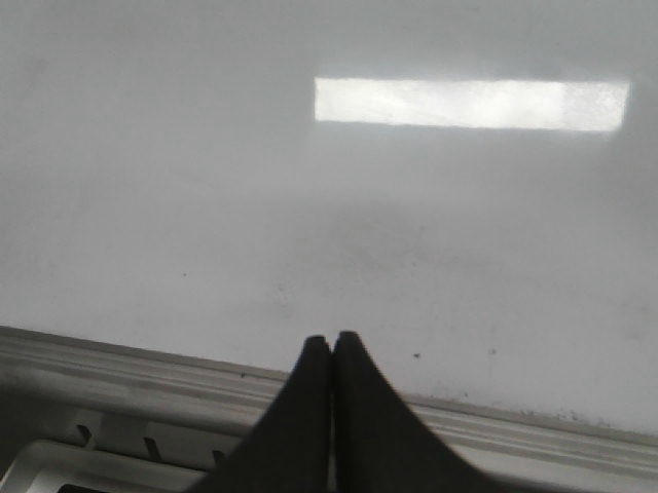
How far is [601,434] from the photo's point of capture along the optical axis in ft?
0.518

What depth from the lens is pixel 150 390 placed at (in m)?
0.174

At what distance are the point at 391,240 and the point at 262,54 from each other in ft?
0.294

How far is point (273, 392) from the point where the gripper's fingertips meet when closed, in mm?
59

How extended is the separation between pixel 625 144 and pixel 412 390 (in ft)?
0.388

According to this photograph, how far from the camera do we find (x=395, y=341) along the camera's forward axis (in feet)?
0.571

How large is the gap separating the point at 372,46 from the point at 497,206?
0.256 ft

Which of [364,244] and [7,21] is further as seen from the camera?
[7,21]

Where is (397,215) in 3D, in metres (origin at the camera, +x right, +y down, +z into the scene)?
(0.024, -0.008, 0.187)

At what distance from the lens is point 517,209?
0.611 ft

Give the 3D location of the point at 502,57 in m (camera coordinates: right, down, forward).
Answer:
(0.064, -0.068, 0.191)

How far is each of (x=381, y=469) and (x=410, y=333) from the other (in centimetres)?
11.2

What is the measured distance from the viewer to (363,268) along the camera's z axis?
0.604 ft

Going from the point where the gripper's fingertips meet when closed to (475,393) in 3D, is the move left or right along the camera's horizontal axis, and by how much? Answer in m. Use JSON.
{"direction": "right", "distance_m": 0.046}

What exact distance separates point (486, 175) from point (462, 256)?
0.106 ft

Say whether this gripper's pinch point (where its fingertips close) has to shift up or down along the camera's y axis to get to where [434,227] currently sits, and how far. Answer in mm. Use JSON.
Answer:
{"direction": "up", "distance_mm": 35}

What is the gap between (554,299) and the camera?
177mm

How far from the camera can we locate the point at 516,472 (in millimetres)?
155

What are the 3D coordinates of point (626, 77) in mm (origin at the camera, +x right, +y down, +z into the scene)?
(108, -58, 186)

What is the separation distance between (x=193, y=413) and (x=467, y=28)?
0.568 ft

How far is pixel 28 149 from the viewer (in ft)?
0.666

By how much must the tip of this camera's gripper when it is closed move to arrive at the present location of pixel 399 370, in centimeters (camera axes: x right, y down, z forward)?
(2.2, 1.3, 5.2)

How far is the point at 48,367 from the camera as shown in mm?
178

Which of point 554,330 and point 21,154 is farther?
point 21,154
